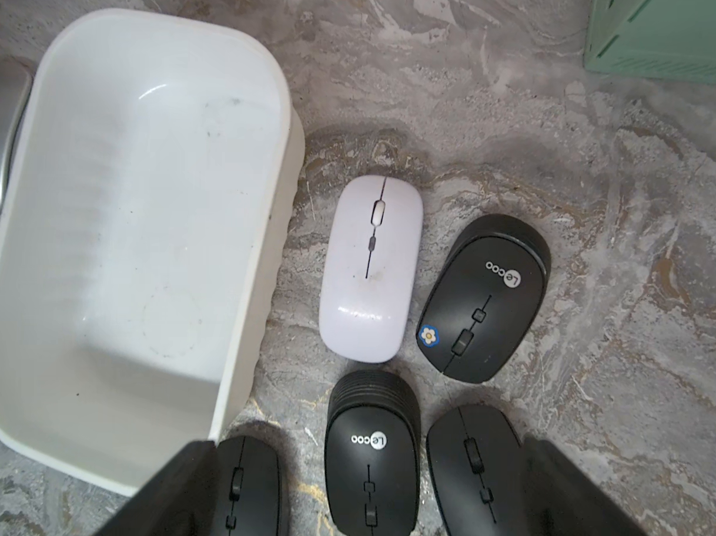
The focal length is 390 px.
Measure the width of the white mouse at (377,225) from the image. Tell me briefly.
A gripper closing on the white mouse at (377,225) needs an opening of about 0.056 meters.
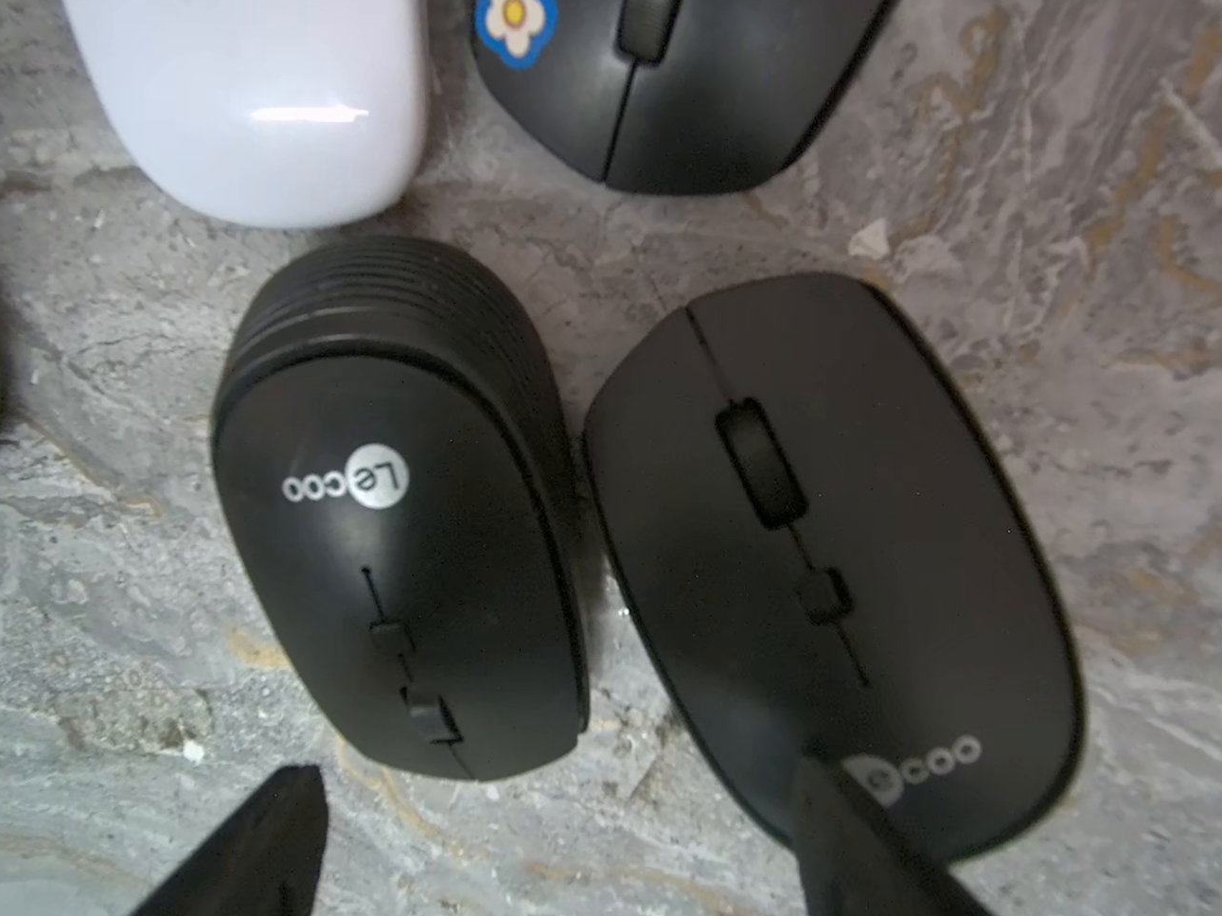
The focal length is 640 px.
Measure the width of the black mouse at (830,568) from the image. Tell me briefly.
A gripper closing on the black mouse at (830,568) needs an opening of about 0.056 meters.
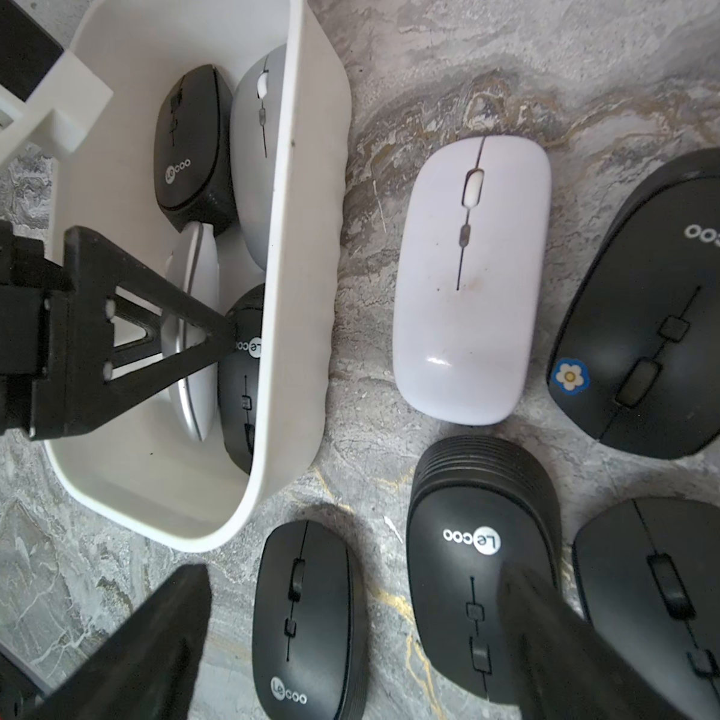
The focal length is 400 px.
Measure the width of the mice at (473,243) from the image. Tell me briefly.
A gripper closing on the mice at (473,243) needs an opening of about 0.057 meters.
